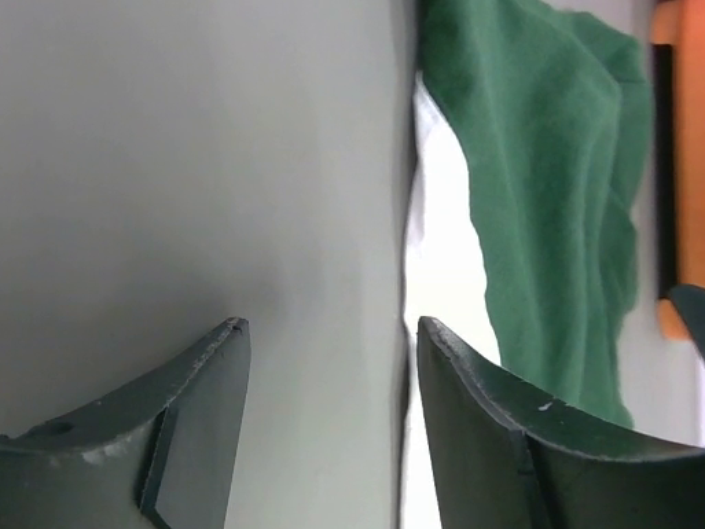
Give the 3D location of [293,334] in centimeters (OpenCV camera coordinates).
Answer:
(-1.8, 2.1, 16.3)

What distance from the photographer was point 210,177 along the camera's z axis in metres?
0.140

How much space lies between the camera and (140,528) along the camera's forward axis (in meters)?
0.070

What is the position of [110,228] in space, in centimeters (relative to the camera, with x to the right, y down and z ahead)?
(-5.6, -0.8, 12.0)

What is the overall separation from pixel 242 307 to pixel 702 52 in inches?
19.54

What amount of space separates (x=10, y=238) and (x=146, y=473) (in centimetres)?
6.3

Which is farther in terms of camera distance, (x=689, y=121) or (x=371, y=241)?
(x=689, y=121)

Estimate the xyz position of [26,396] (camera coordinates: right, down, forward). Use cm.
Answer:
(-6.7, 2.7, 10.7)

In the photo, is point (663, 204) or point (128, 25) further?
point (663, 204)

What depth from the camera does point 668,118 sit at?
0.506 m

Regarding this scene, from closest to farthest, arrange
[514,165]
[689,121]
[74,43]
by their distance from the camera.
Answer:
[74,43]
[514,165]
[689,121]

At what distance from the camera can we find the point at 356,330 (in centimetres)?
18.5

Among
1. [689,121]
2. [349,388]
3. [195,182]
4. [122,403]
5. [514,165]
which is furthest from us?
[689,121]

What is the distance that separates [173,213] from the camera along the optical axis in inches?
5.20

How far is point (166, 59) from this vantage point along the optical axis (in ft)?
0.426

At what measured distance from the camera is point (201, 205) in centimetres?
13.8

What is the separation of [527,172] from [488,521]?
19.8cm

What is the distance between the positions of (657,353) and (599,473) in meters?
0.531

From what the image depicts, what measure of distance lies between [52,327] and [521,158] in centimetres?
20.8

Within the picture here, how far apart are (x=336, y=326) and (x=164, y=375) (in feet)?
0.275

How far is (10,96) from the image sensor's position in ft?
0.341

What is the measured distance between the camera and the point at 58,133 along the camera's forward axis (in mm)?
111

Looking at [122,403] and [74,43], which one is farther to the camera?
[74,43]
